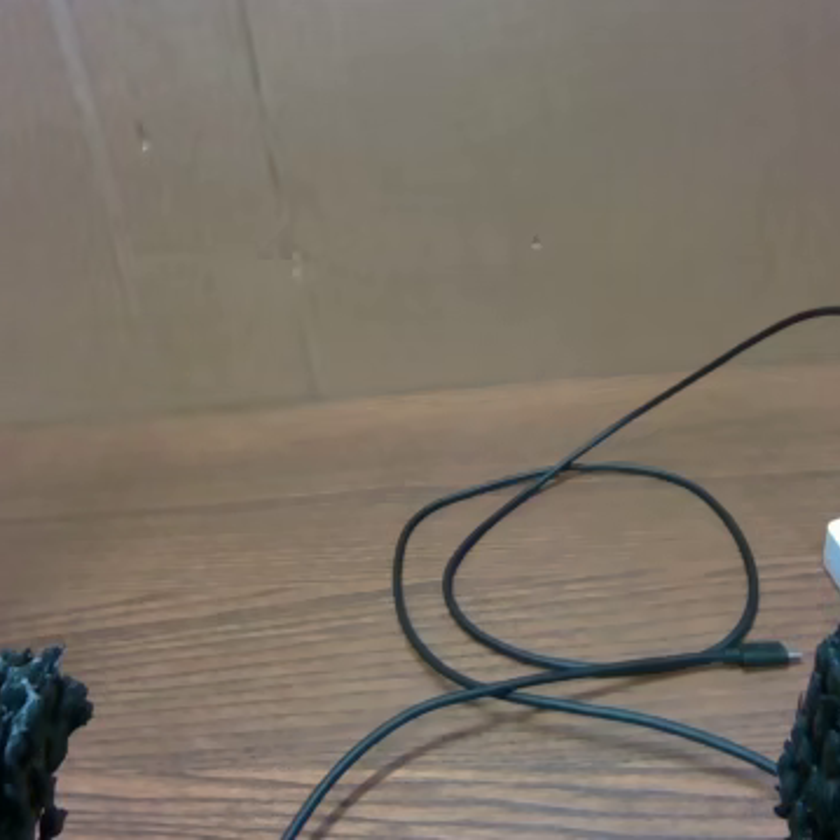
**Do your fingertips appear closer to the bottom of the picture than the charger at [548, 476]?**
Yes.

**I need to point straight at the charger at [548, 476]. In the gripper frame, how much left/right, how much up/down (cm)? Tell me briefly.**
Shift 7.0 centimetres right and 16.6 centimetres down.

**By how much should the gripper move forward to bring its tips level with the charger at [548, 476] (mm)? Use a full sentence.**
The approach depth from the fingertips to the charger at [548, 476] is about 355 millimetres.

